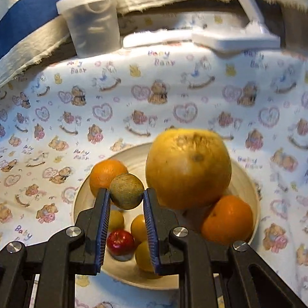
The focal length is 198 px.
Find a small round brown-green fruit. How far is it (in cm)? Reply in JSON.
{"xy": [126, 191], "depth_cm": 11.7}
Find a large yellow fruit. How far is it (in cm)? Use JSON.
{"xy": [188, 167], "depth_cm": 15.1}
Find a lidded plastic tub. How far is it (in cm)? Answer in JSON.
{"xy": [92, 22], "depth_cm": 25.4}
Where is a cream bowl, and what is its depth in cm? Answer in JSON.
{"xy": [252, 193], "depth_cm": 17.2}
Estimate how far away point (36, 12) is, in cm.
24.0
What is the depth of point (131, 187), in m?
0.118
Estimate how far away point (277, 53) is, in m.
0.191
